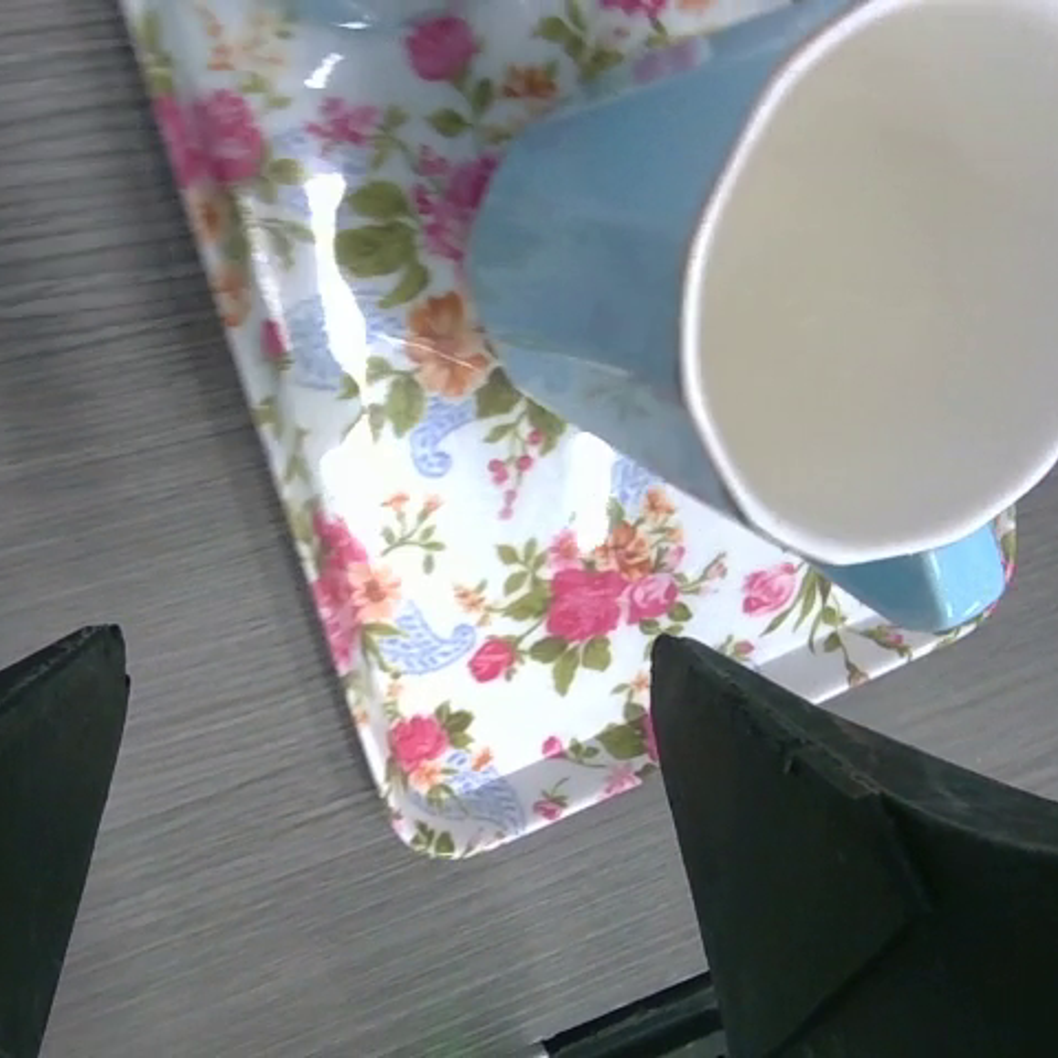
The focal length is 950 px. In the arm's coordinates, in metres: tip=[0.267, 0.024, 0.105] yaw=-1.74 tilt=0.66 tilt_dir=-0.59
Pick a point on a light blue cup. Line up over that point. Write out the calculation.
Light blue cup: at (598, 230)
Going straight down, the gripper lands at: (288, 521)
Offset right in the picture ~ 0.038 m
Offset up in the picture ~ 0.062 m
Picture right, in the arm's axes = (cos(yaw), sin(yaw)) = (cos(-1.74), sin(-1.74)) = (-0.168, -0.986)
Picture up, in the arm's axes = (-sin(yaw), cos(yaw)) = (0.986, -0.168)
Move = offset right * picture right + offset up * picture up = 0.038 * (-0.168, -0.986) + 0.062 * (0.986, -0.168) = (0.055, -0.048) m
Goal = tip + move = (0.267, 0.024) + (0.055, -0.048) = (0.322, -0.024) m
Distance to move = sqrt(0.055**2 + (-0.048)**2) = 0.073 m
Lined up already (within 0.02 m)? 0.073 >= 0.02, so no
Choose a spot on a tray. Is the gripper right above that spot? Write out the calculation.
Tray: at (508, 556)
Going straight down, the gripper lands at: (288, 521)
Offset right in the picture ~ 0.062 m
Offset up in the picture ~ -0.020 m
Picture right, in the arm's axes = (cos(yaw), sin(yaw)) = (cos(-1.74), sin(-1.74)) = (-0.168, -0.986)
Picture up, in the arm's axes = (-sin(yaw), cos(yaw)) = (0.986, -0.168)
Move = offset right * picture right + offset up * picture up = 0.062 * (-0.168, -0.986) + (-0.020) * (0.986, -0.168) = (-0.030, -0.058) m
Goal = tip + move = (0.267, 0.024) + (-0.030, -0.058) = (0.237, -0.034) m
Distance to move = sqrt((-0.030)**2 + (-0.058)**2) = 0.065 m
Lined up (within 0.02 m)? 0.065 >= 0.02, so no
